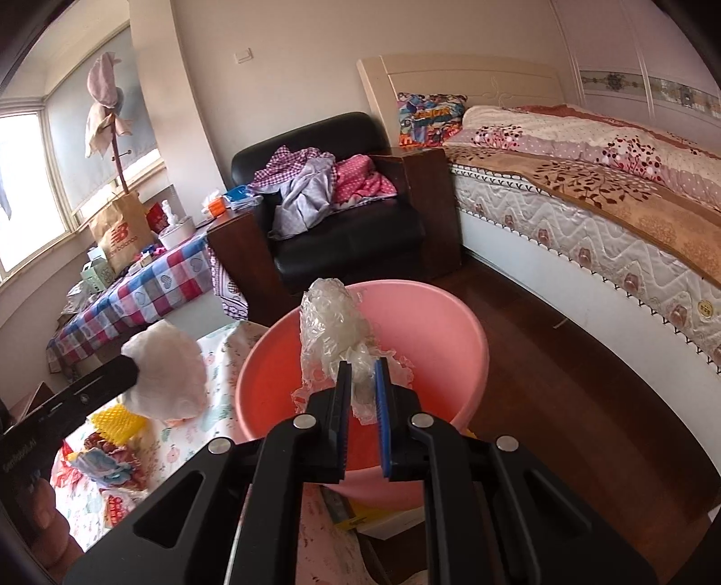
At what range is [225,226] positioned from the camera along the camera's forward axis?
2.729 ft

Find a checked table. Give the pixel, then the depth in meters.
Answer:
(139,292), 0.840 meters

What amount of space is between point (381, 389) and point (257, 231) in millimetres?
887

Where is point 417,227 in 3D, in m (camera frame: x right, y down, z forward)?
(0.207, -0.261, 0.999)

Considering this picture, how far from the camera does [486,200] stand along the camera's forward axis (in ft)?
2.817

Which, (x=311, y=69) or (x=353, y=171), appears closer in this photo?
(x=353, y=171)

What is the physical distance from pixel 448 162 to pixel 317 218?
556mm

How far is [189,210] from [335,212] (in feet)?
2.928

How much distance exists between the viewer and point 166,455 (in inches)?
8.65

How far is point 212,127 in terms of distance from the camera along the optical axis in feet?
3.881

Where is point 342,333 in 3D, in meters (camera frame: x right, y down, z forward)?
(-0.010, 0.020, 0.149)

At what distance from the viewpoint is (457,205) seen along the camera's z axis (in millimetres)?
1059

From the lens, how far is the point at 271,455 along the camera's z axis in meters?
0.062

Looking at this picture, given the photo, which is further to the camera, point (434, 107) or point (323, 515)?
point (434, 107)

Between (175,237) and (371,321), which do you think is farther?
(175,237)

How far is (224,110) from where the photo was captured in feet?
3.789

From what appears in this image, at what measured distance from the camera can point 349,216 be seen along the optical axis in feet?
3.405

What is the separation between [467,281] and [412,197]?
418mm

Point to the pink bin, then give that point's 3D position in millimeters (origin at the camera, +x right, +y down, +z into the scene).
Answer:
(433,315), at (75, 19, 284)

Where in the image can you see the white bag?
[167, 375]
